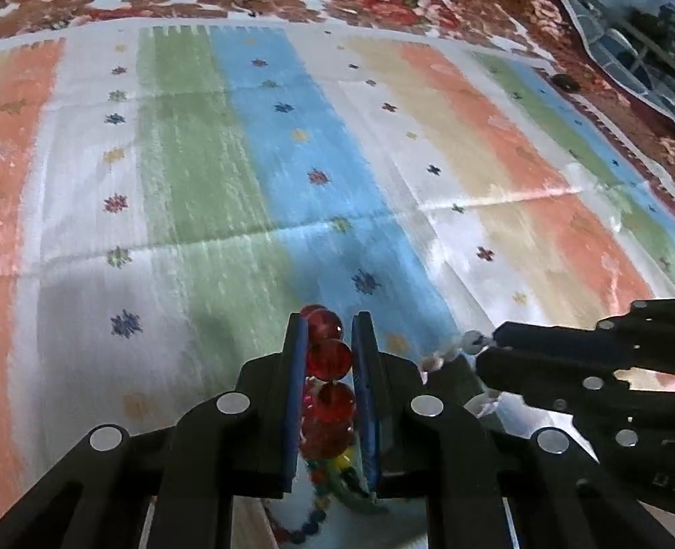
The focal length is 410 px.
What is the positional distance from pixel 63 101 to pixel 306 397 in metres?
0.45

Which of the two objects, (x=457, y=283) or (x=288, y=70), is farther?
(x=288, y=70)

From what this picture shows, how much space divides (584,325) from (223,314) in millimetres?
348

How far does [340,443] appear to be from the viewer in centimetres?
12.7

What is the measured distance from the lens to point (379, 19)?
70.4 cm

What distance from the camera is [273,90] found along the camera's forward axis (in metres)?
0.46

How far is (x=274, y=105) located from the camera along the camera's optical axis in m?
0.44

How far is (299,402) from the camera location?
0.09 m

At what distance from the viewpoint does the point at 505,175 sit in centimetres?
48.8

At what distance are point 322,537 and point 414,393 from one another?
7.50 inches

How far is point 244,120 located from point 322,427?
375 mm

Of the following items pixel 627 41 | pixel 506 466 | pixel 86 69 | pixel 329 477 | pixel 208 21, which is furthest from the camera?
pixel 627 41

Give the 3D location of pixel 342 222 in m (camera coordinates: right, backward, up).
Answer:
(0.004, -0.369, 0.047)

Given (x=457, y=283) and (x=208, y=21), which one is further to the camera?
(x=208, y=21)

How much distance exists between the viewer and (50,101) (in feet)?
1.18

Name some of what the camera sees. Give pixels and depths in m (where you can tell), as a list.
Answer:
- striped cloth (255, 187): 0.365 m
- red bead bracelet (330, 358)
- multicoloured bead bracelet (322, 476)

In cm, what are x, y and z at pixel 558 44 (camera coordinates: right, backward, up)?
(65.0, -93.1, 64.1)

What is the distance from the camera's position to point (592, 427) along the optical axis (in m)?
0.10
